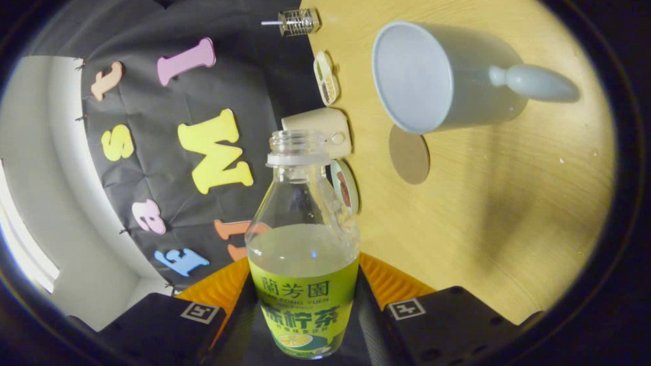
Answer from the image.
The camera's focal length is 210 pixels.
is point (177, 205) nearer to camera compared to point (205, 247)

yes

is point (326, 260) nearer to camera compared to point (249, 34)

yes

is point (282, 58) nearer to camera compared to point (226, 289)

no

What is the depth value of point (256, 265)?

approx. 8.6 centimeters

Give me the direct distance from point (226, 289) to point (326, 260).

approx. 5.4 centimeters

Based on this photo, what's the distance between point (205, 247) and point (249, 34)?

approx. 119.0 centimeters

